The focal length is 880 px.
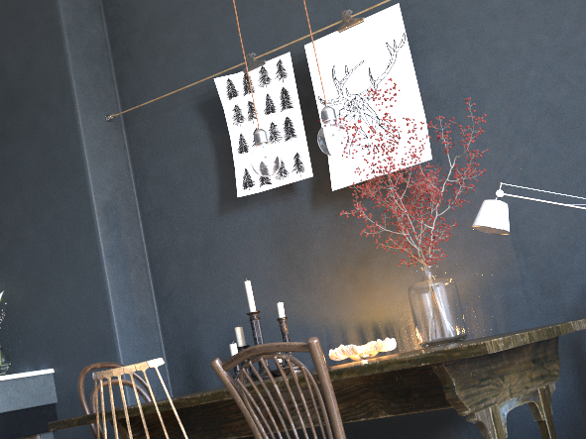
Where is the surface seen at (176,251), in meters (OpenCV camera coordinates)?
(-0.57, 0.16, 4.28)

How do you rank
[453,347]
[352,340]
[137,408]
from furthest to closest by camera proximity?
[352,340] > [137,408] > [453,347]

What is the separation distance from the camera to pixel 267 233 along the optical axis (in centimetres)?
397

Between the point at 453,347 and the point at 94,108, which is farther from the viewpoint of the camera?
the point at 94,108

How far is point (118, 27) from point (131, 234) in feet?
3.58

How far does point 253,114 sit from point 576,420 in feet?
5.98

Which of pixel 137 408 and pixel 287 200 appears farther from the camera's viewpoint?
pixel 287 200

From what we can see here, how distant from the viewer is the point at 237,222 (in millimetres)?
4070

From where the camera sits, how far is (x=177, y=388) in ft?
14.0

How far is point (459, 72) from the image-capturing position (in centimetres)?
347

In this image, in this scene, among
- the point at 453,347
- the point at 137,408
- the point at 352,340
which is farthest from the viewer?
the point at 352,340

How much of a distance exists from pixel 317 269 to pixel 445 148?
901 mm

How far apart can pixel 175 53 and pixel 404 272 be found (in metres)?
1.62

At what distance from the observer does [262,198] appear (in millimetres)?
3992

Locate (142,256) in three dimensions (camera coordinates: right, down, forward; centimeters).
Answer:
(-76, 18, 437)

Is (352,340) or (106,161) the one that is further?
(106,161)

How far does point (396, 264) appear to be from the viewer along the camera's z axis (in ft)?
11.8

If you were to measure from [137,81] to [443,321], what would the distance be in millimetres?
2145

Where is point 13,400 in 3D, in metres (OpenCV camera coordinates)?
(-1.33, 0.87, 4.10)

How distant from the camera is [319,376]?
206 cm

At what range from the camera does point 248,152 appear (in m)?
3.92

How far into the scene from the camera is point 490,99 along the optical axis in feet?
11.2

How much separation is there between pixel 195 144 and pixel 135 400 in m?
1.25
